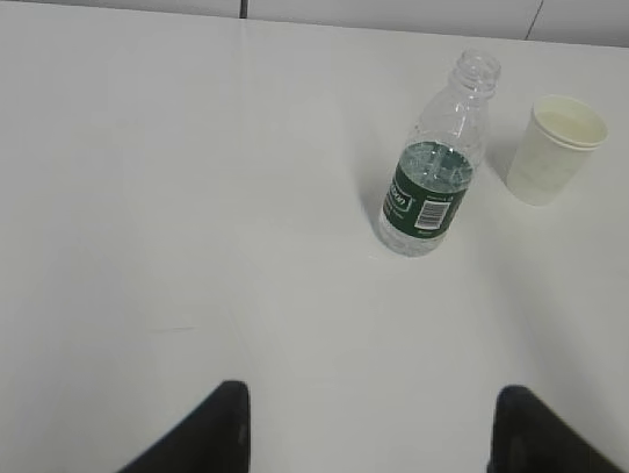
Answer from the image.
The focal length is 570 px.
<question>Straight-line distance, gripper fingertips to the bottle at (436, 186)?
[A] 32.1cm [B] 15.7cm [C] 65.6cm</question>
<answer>A</answer>
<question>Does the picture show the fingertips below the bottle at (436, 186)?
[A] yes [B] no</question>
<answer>A</answer>
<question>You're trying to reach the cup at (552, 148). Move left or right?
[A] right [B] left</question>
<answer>A</answer>
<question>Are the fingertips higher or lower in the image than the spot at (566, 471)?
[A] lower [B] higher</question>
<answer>B</answer>
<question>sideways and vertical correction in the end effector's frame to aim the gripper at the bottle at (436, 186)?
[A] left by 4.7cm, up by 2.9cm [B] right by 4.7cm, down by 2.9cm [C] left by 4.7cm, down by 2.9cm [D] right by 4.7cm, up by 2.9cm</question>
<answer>B</answer>
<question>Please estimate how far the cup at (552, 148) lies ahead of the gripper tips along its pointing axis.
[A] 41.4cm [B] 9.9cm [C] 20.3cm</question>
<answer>A</answer>
